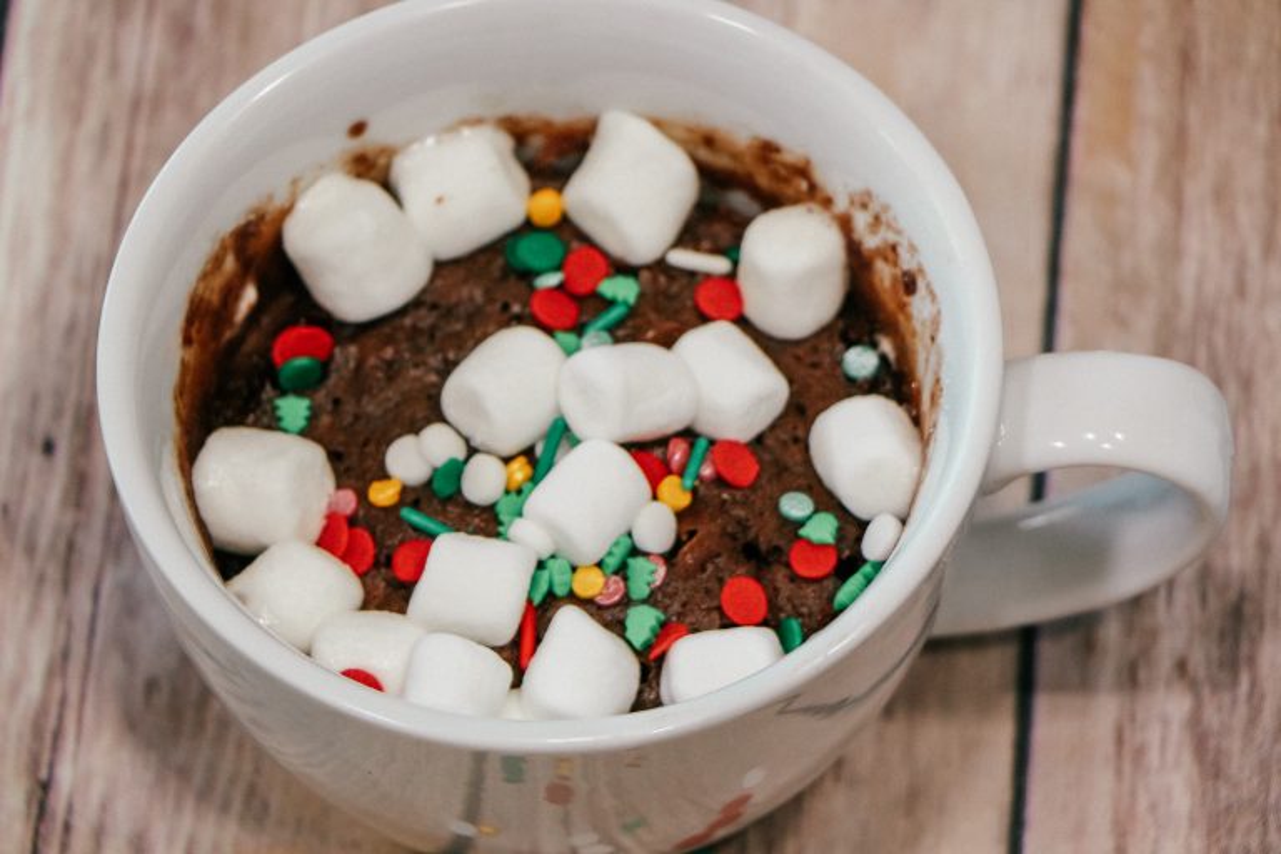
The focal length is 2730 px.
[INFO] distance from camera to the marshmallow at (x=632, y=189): 29.1 centimeters.
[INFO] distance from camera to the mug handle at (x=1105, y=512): 28.2 centimeters.
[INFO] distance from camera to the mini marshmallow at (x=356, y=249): 28.7 centimeters.
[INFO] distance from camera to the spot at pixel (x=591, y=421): 28.3 centimeters.
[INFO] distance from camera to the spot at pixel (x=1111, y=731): 30.5 centimeters.
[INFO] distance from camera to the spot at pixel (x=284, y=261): 29.2 centimeters.
